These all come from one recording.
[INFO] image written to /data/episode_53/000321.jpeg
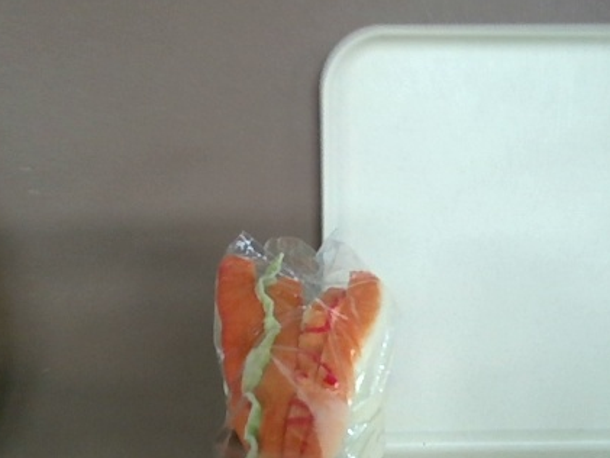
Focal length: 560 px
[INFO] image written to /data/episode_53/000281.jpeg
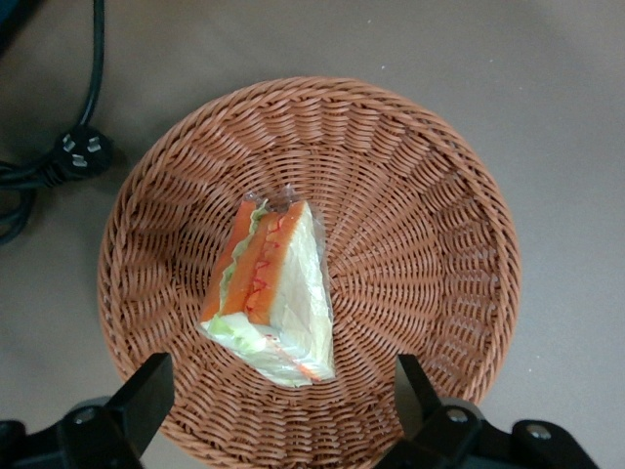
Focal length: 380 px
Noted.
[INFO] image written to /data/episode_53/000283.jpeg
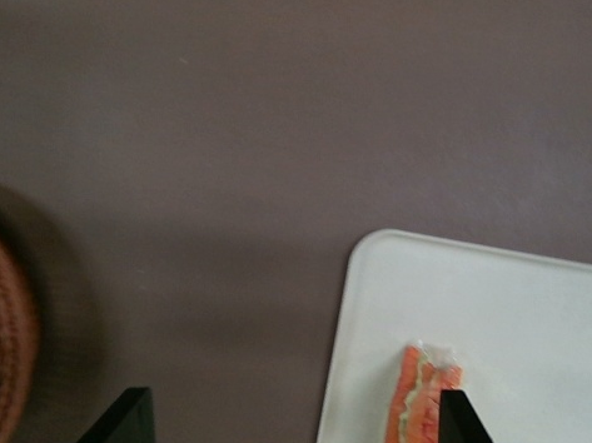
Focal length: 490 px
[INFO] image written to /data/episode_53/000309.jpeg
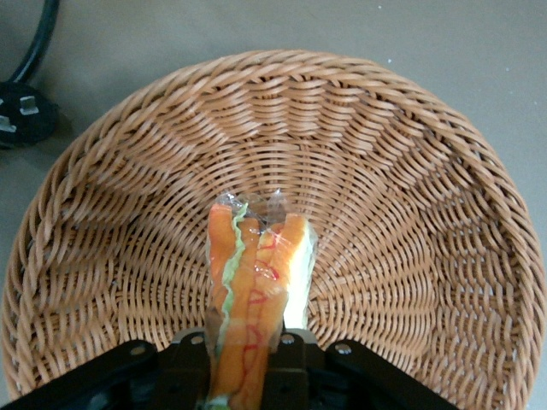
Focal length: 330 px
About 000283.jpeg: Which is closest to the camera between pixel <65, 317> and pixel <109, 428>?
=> pixel <109, 428>
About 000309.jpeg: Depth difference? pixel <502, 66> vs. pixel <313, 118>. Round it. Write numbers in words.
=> four centimetres
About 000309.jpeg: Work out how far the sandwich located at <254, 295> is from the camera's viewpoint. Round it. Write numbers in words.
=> thirteen centimetres
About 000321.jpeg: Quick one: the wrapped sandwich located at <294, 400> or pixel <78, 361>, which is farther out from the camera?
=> pixel <78, 361>
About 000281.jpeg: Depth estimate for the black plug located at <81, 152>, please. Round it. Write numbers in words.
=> twenty-seven centimetres
